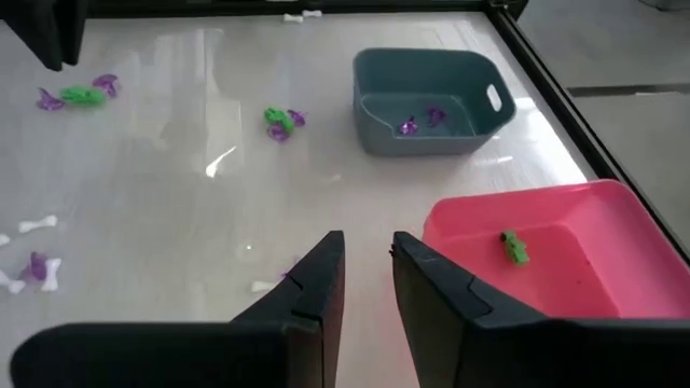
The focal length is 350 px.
> Gripper-frame vertical error to the blue-grey bin located at (411,80) (centimeters)? A rough figure will do. Spell it out.
up four centimetres
> Along the gripper's pointing direction, would the white bone located at (27,225) lie beyond a 7 centimetres advance? Return a boolean.
true
> left shift needed to align gripper with the blue-grey bin located at (411,80)? Return a boolean.
false
> For alignment with the white bone located at (27,225), is a rightward move of the end effector required? Return a boolean.
false
> my fingertips and the pink bin located at (605,271): how far apart (centimeters)? A rough figure will do. Spell it out.
thirty-one centimetres
> Along the tool's pointing axis, how far past the tip is the blue-grey bin located at (411,80) (centimeters)? A rough figure will do. Spell it out.
thirty-one centimetres
